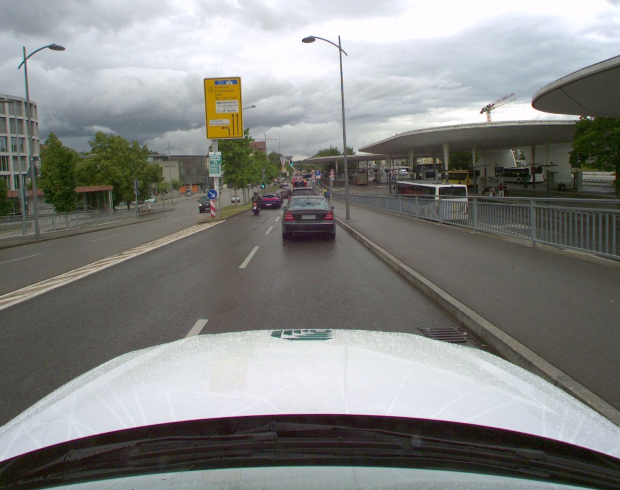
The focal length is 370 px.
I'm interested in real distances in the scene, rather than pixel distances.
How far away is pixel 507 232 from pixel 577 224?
7.03ft

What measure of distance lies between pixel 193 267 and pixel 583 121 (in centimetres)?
3469

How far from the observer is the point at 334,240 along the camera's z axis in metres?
11.3

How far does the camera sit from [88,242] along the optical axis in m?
14.0

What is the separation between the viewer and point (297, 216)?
10.9 meters

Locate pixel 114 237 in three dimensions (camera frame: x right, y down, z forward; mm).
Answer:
(-8393, -337, 15681)

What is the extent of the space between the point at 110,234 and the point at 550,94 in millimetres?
20821

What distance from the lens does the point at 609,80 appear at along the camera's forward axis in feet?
40.6

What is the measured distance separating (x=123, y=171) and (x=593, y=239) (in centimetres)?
5403

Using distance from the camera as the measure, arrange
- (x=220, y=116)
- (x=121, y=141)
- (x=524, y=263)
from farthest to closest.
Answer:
(x=121, y=141)
(x=220, y=116)
(x=524, y=263)

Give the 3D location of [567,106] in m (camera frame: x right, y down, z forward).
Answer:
(12.24, -6.54, 17.34)

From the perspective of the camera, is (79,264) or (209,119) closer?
(79,264)

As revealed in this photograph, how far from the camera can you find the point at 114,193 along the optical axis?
160ft

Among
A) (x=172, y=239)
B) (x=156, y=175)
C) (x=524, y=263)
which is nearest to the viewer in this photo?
(x=524, y=263)

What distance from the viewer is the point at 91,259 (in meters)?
9.34

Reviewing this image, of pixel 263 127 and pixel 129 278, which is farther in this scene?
pixel 263 127

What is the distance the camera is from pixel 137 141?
56663mm

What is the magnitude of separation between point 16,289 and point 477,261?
8.00m

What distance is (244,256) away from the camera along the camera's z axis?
882cm

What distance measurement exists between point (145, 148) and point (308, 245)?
56066 millimetres

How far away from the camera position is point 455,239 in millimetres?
9278

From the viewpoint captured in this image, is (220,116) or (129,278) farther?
(220,116)

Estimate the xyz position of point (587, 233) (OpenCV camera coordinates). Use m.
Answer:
(4.66, -0.22, 6.48)
